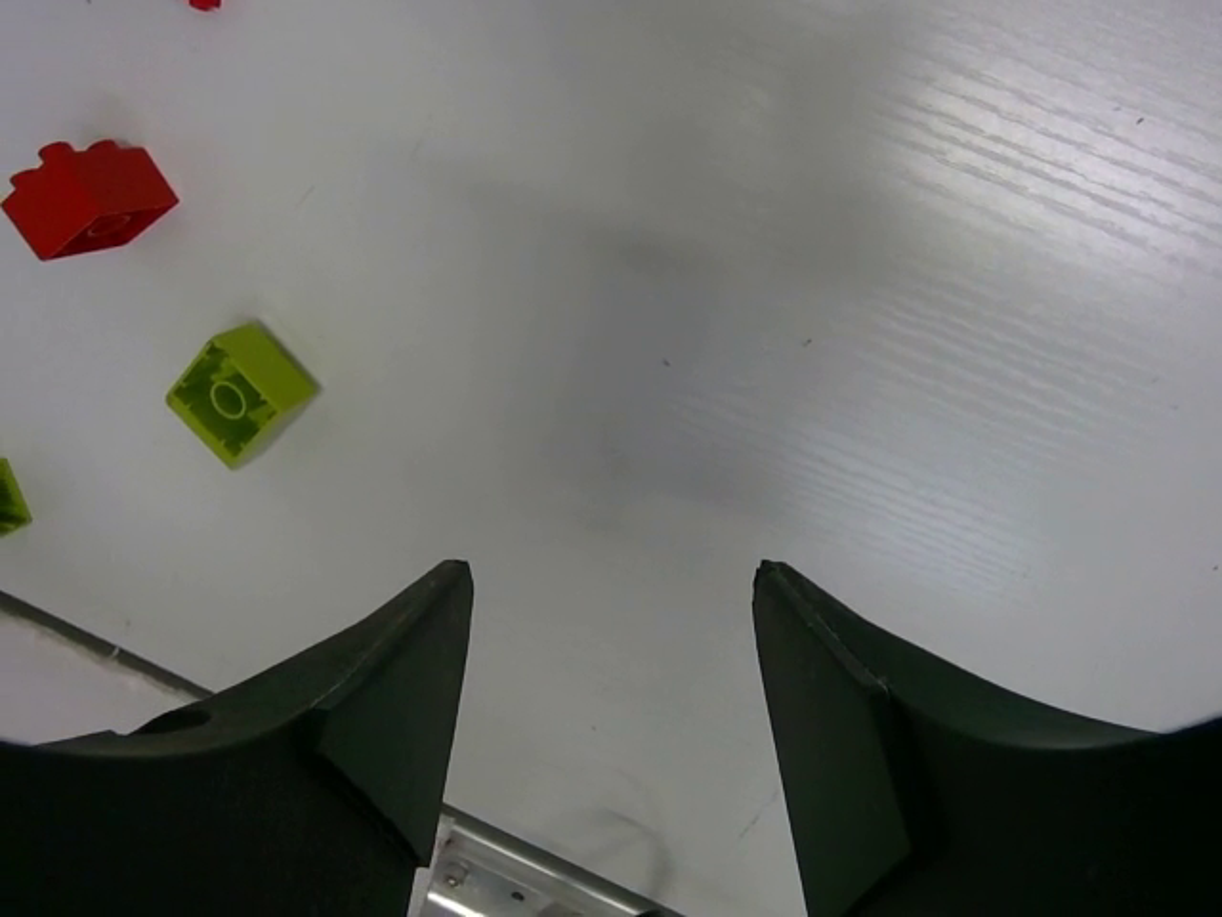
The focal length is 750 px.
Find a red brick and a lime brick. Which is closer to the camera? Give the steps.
Red brick: at (86, 197), depth ≈ 21.6 cm
Lime brick: at (239, 394), depth ≈ 24.4 cm
Depths: 21.6 < 24.4
Closer: red brick
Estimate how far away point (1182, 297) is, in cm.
18.4
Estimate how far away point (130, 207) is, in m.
0.227
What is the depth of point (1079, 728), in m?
0.069
